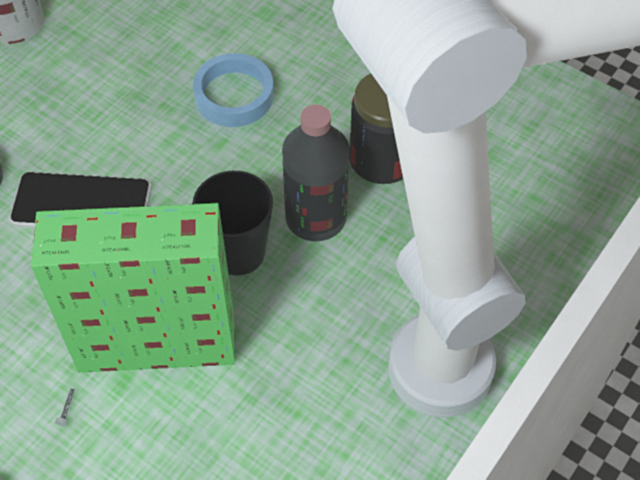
The front-to-back separation from the box at (137,286) back to the spot at (610,399) is 95.3 centimetres.
The spot at (525,142) and the bottle at (315,176) differ in depth, and the closer of them is the bottle at (315,176).
For the phone at (74,194) versus the spot at (228,305), the deeper object is the phone at (74,194).
The segment joining the spot at (502,373) and the phone at (74,194) has a length of 51.5 centimetres.
Depth-wise, of the cup at (240,215) and the spot at (414,110), the nearer is the spot at (414,110).
The spot at (408,359) lies at roughly 105.1 centimetres from the camera.
The spot at (228,305) and the bottle at (315,176) are 15.9 centimetres apart.
